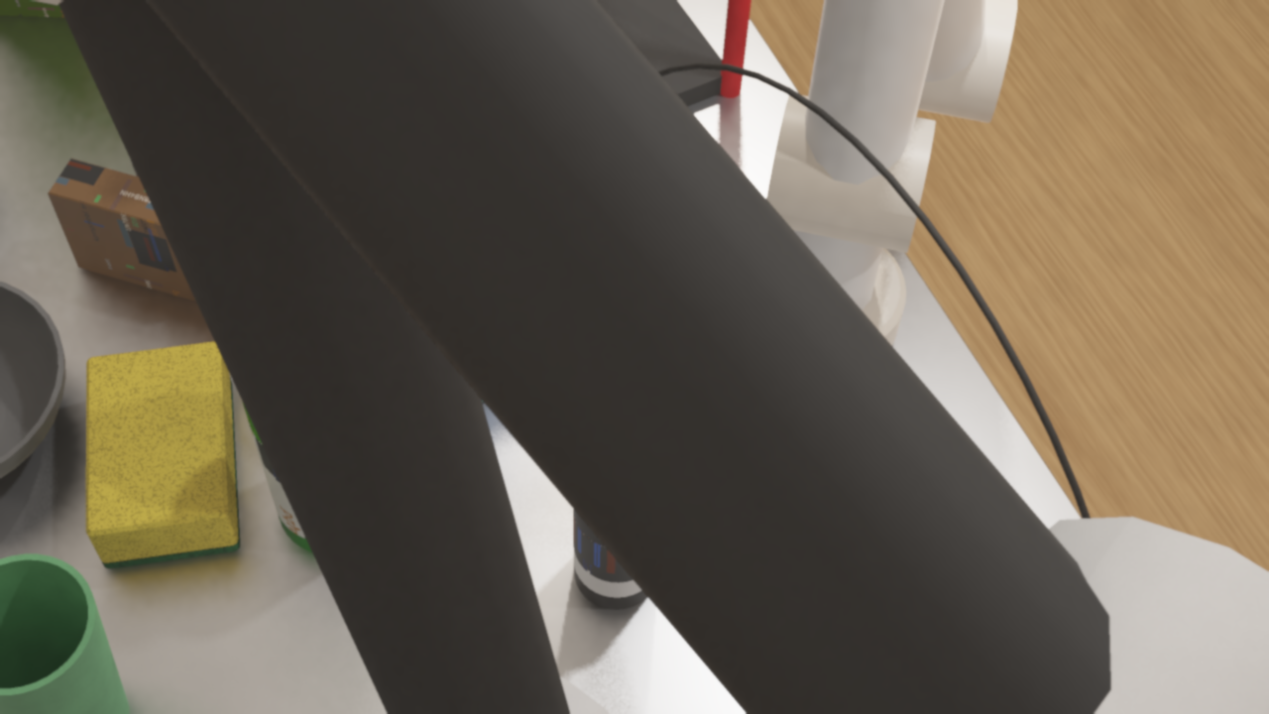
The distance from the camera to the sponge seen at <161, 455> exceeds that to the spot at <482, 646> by 32.3 centimeters.
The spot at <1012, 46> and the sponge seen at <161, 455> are 155.6 centimeters apart.
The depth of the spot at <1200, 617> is 29.5 centimeters.
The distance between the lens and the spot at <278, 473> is 49.3 centimeters.
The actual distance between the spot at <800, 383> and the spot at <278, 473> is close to 24.5 centimeters.
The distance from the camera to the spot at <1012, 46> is 218.0 centimeters.
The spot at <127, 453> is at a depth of 88.0 centimeters.
